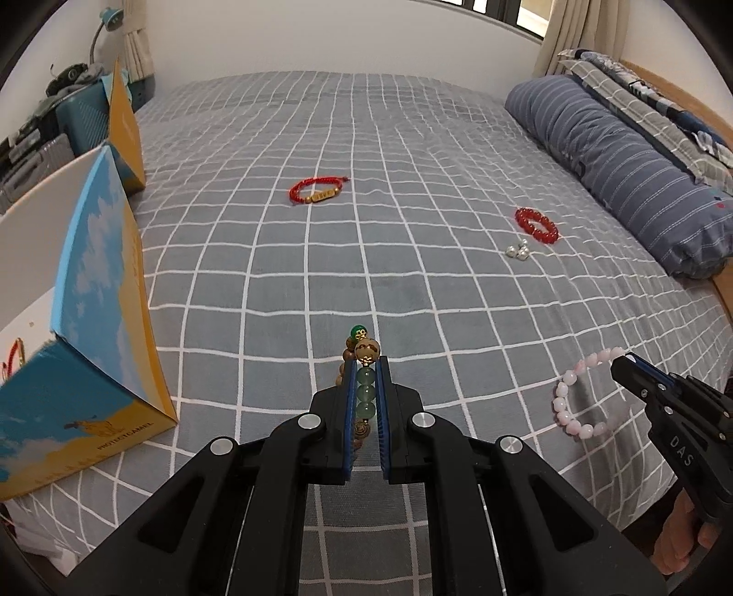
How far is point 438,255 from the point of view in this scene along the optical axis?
10.15 inches

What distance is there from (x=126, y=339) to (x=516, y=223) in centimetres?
42.4

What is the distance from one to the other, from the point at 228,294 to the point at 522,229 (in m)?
0.35

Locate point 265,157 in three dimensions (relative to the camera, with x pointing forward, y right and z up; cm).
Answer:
(38.6, -15.6, 22.7)

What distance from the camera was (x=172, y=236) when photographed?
24.1 centimetres

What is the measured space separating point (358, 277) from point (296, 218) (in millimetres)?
104

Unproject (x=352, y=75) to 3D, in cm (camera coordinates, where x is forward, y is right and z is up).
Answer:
(80.3, -4.3, 84.2)

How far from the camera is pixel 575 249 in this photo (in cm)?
31.2

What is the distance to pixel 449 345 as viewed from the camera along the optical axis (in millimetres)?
200

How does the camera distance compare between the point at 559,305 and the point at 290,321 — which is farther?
the point at 559,305

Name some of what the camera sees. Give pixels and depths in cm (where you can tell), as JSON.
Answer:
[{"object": "red cord bracelet", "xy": [317, 191]}, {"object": "pink bead bracelet", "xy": [577, 399]}, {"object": "bed", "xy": [412, 138], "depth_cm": 51.7}, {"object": "open box", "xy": [92, 349]}, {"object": "blue striped pillow", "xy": [609, 161]}]

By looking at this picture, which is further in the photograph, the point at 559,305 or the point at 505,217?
the point at 505,217

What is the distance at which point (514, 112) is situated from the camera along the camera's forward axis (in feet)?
2.50

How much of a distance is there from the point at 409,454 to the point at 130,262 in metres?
0.25

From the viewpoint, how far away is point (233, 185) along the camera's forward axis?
1.041 ft

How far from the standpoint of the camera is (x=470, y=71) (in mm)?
813

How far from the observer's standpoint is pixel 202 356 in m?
0.17

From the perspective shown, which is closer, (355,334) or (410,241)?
(355,334)
